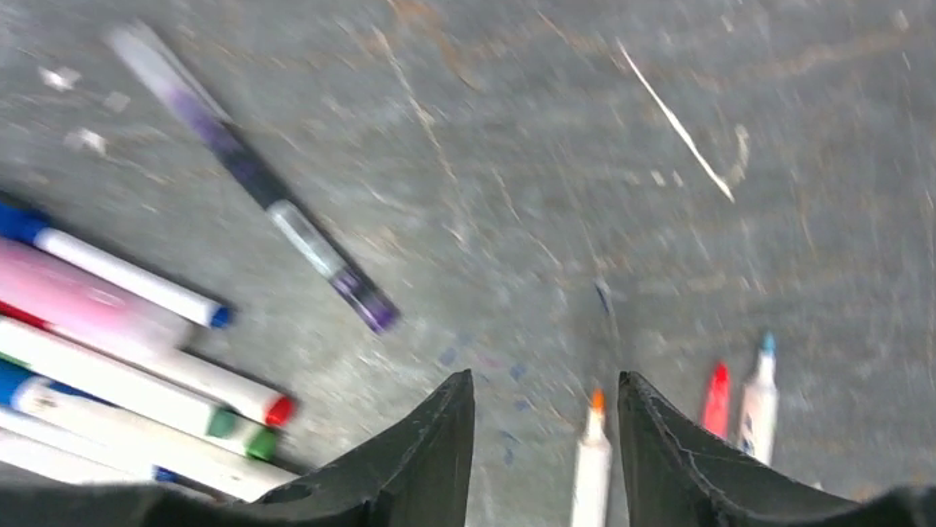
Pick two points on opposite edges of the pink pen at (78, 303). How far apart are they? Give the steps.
Actual span ≈ 2.3 cm
Edge pixels: (63, 336), (91, 276)
Span in the image = sqrt((91 - 63)^2 + (336 - 276)^2) = 66 px
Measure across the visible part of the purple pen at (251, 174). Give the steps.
Actual span ≈ 14.8 cm
Edge pixels: (120, 26), (388, 327)
Span in the image = sqrt((388 - 120)^2 + (327 - 26)^2) = 403 px
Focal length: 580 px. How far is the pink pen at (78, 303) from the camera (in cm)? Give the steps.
Depth = focal length * actual span / span in the image = 580 * 2.3 / 66 = 20.2 cm
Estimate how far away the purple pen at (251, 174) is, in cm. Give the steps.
Depth = focal length * actual span / span in the image = 580 * 14.8 / 403 = 21.3 cm
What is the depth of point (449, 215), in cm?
21.9
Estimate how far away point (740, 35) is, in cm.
21.0
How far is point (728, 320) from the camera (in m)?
0.22
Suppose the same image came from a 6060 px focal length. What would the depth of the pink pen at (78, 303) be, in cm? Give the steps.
Depth = focal length * actual span / span in the image = 6060 * 2.3 / 66 = 211.2 cm
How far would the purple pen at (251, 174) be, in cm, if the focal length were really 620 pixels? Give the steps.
Depth = focal length * actual span / span in the image = 620 * 14.8 / 403 = 22.8 cm
